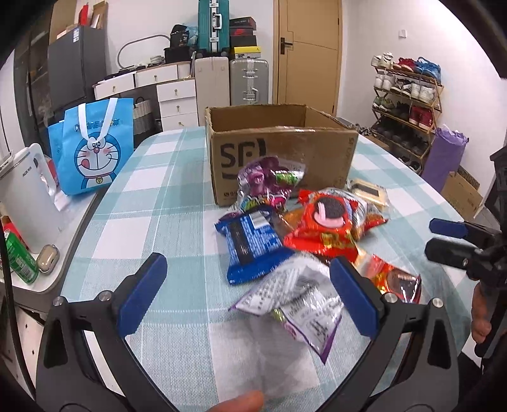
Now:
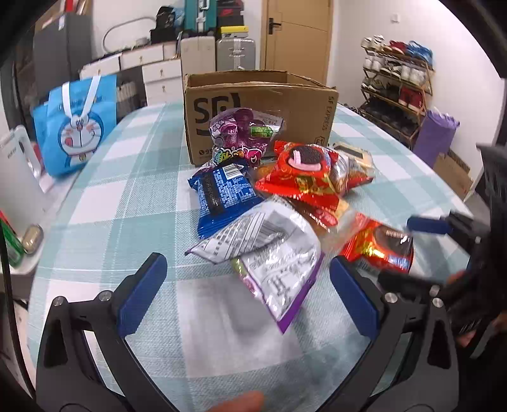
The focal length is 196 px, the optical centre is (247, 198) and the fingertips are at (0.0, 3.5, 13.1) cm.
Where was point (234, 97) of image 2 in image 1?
[260, 142]
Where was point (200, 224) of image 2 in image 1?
[230, 271]
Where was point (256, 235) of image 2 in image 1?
[293, 288]
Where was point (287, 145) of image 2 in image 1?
[312, 196]
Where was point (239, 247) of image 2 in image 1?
[279, 300]
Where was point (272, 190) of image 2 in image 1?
[300, 246]
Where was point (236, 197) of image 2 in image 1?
[264, 247]
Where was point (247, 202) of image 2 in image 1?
[274, 252]
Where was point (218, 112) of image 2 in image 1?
[244, 157]
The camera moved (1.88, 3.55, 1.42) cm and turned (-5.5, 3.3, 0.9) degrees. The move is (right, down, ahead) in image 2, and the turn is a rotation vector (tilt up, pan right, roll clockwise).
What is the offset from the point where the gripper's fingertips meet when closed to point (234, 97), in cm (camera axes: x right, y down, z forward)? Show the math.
Match in image 1: (260, 142)
Lens distortion: too large to triangulate
Estimated depth ≈ 23.6 cm
Right of the camera ≈ -1.7 cm
Down from the camera ≈ -13.6 cm
Offset = (right, down, depth) - fingertips = (-1.7, -13.6, 23.6) - (0.0, 3.5, 13.1) = (-1.7, -17.1, 10.5) cm
Between the fingers? no
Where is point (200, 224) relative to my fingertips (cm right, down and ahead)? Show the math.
Match in image 1: (230, 271)
Lens distortion: too large to triangulate
Estimated depth ≈ 20.1 cm
Right of the camera ≈ -5.0 cm
Down from the camera ≈ 2.7 cm
Offset = (right, down, depth) - fingertips = (-5.0, 2.7, 20.1) - (0.0, 3.5, 13.1) = (-5.0, -0.8, 7.0) cm
Between the fingers? no
